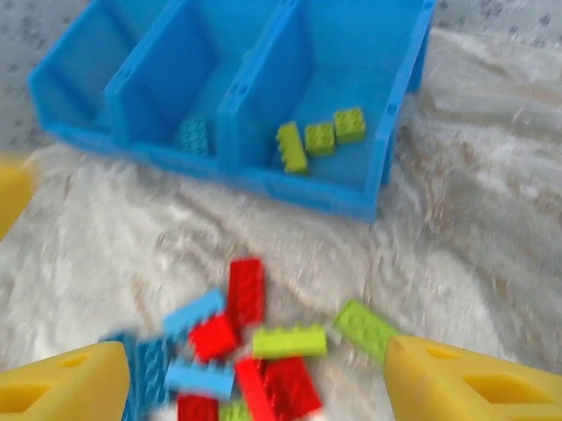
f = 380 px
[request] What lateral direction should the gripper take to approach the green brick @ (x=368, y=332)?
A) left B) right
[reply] B)
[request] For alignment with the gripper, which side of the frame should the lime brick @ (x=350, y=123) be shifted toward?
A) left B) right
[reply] A)
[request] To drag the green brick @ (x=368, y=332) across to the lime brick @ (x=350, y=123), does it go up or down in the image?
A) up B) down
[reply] A)
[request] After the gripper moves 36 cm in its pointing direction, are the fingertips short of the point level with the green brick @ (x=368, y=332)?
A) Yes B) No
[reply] B)
